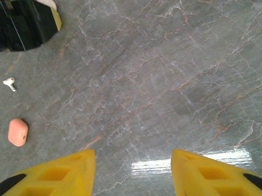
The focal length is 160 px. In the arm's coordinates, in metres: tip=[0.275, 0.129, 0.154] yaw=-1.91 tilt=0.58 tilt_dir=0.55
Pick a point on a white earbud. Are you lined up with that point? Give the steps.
White earbud: at (9, 83)
Spot straight below the gripper: (179, 113)
Gap right in the image ≈ -0.370 m
Gap up in the image ≈ 0.036 m
Image right, in the arm's axes = (cos(yaw), sin(yaw)) = (cos(-1.91), sin(-1.91)) = (-0.333, -0.943)
Image up, in the arm's axes = (-sin(yaw), cos(yaw)) = (0.943, -0.333)
Move = gap right * image right + gap up * image up = -0.370 * (-0.333, -0.943) + 0.036 * (0.943, -0.333) = (0.157, 0.337) m
Target = tip + move = (0.275, 0.129) + (0.157, 0.337) = (0.432, 0.466) m
Length of the move = sqrt(0.157^2 + 0.337^2) = 0.372 m
Lined up (within 0.02 m)? 0.372 >= 0.02, so no
